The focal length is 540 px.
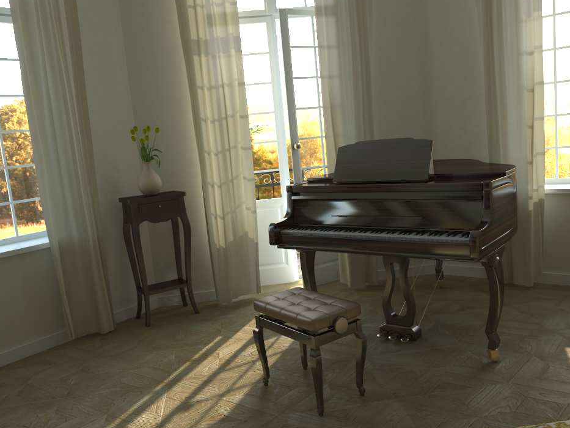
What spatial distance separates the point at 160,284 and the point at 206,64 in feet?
6.64

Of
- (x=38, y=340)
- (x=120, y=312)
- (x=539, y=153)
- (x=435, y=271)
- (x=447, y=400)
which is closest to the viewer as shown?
(x=447, y=400)

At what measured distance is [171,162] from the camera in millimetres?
5096

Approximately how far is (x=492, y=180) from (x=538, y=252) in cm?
189

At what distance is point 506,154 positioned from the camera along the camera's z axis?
4.81 metres

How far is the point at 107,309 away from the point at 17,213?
3.58 ft

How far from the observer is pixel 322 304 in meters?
3.07

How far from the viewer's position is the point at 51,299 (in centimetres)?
441

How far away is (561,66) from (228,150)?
3058 millimetres

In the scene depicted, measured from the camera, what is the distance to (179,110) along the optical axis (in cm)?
505

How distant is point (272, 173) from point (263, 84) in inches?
35.2

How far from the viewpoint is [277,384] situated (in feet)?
11.1

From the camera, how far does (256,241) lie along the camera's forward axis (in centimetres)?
508

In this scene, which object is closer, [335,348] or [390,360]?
[390,360]

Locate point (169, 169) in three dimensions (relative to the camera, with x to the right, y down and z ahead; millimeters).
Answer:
(-1090, -418, 5102)

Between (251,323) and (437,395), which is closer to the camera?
(437,395)

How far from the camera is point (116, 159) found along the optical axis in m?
4.87

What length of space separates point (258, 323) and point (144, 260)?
2174mm

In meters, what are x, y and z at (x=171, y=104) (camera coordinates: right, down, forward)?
(-1.06, -1.01, 5.03)

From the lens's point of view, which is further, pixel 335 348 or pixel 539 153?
pixel 539 153

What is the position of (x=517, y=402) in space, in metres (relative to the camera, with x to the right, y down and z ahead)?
(1.25, 1.01, 2.91)

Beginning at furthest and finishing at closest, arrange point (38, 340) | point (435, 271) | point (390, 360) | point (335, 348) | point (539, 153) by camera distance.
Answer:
point (435, 271), point (539, 153), point (38, 340), point (335, 348), point (390, 360)

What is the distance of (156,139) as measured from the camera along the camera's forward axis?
16.6ft
